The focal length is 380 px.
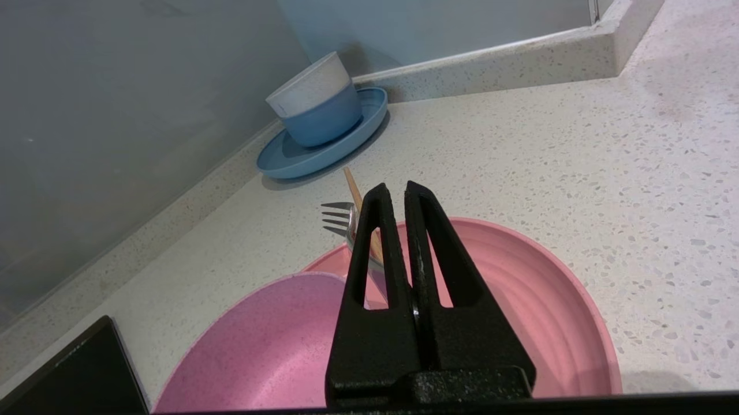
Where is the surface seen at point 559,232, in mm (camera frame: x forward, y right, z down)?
(223, 116, 11)

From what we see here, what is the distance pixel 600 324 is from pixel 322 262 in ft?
0.566

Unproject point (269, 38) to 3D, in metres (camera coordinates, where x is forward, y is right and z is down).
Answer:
(0.605, -0.158, -0.285)

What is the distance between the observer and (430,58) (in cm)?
47.0

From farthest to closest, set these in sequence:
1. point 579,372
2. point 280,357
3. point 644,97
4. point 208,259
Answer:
point 208,259
point 644,97
point 280,357
point 579,372

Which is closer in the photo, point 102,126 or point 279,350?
point 279,350

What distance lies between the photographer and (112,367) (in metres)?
0.324

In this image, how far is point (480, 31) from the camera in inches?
15.86

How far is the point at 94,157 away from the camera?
18.78 inches

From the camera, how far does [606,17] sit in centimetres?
33.3

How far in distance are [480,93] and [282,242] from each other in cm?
28.0

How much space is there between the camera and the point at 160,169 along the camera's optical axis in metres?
0.529

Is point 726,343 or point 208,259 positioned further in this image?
point 208,259

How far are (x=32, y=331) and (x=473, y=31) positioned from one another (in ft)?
2.017

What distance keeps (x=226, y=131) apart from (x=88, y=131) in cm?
17.7

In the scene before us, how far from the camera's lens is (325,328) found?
0.692 feet

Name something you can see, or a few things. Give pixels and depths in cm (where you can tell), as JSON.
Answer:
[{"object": "matte pink round deep bowl", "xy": [272, 346], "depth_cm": 21.1}, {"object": "slim grey metal fork", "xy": [341, 218]}, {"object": "wider shallow oval pink plate", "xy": [530, 311], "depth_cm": 17.7}, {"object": "blue plate", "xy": [288, 165]}, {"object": "thin light wooden chopstick", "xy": [352, 189]}]

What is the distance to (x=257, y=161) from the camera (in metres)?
0.540
